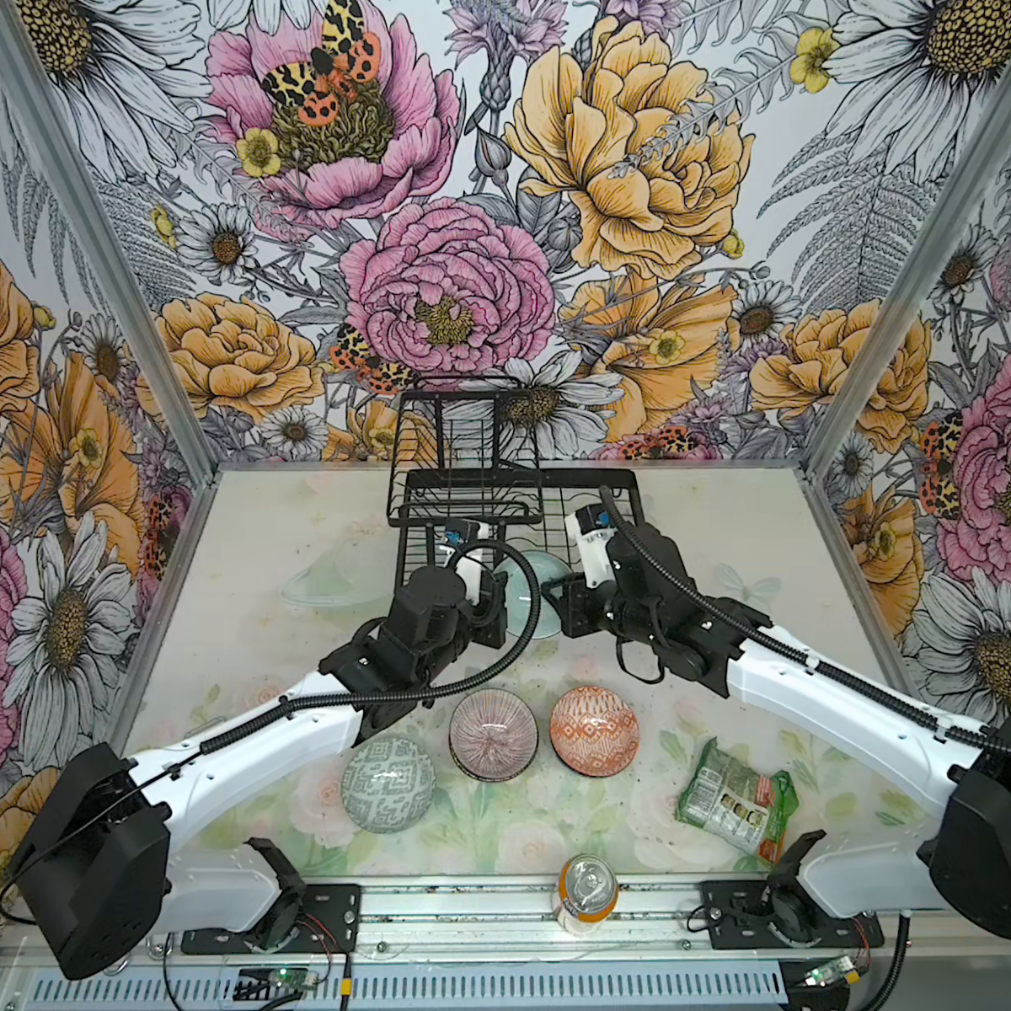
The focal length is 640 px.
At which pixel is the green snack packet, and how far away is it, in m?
(751, 810), 0.801 m
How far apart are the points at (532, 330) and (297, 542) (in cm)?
54.1
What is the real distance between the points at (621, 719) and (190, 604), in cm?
70.5
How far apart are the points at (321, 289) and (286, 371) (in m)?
0.178
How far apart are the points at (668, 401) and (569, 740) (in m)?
0.642
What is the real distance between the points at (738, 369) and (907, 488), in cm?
32.9
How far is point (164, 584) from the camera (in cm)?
112.2
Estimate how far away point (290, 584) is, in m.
1.069
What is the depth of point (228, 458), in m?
1.267
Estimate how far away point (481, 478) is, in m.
0.950
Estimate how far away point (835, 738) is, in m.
0.509
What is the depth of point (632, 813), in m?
0.837
